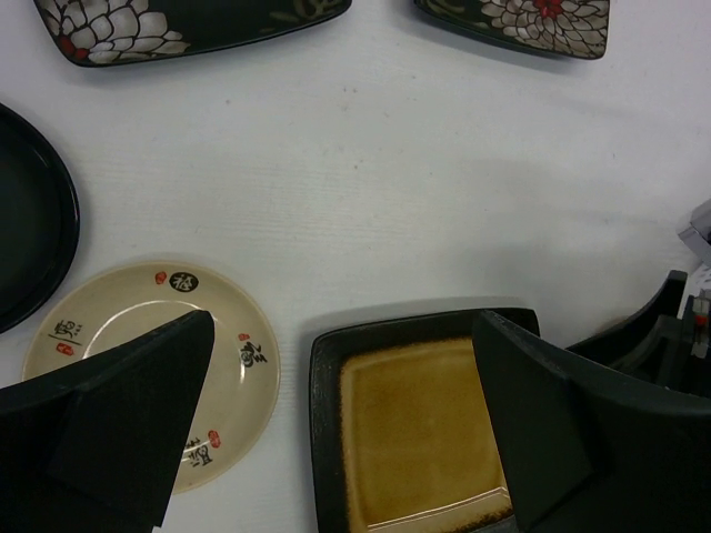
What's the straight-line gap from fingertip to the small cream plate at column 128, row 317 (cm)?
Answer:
approx. 18.9 cm
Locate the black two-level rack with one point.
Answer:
not in frame
